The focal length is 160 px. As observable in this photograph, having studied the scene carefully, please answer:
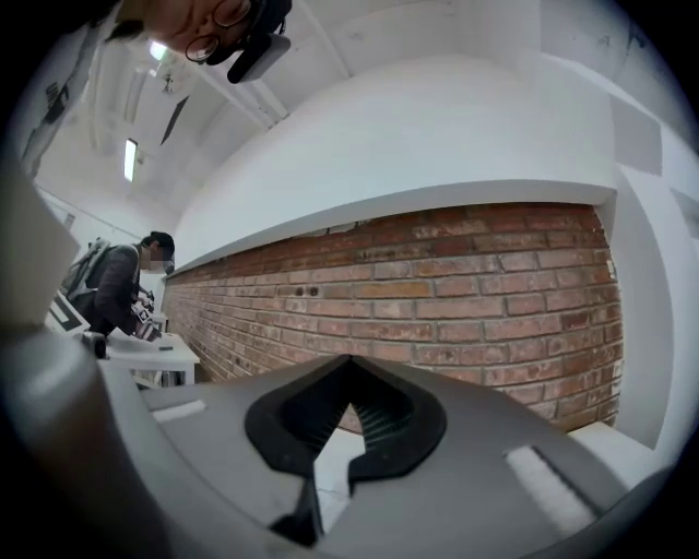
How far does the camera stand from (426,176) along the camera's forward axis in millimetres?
348

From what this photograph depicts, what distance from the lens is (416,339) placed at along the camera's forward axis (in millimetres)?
394

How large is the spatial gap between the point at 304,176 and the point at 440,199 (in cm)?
49.0

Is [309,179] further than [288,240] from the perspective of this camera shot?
No

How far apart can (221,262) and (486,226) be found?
1.461 m

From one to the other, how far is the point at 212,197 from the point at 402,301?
6.566ft

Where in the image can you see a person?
(120, 289)

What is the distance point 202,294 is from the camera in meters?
1.046

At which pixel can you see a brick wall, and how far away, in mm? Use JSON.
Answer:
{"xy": [459, 294], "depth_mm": 378}

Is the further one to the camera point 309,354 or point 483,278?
point 309,354

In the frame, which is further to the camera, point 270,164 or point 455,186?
point 270,164

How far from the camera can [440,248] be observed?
428mm

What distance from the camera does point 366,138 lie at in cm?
48.1

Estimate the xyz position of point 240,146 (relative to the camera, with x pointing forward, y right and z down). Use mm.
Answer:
(1524, -1418, -1643)

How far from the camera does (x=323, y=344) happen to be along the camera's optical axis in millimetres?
498

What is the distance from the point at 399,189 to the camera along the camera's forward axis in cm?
37.2

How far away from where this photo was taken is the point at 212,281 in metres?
0.999

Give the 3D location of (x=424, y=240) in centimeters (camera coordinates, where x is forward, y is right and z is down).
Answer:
(45.4, 21.0, -10.4)

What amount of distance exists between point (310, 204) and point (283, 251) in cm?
29.7
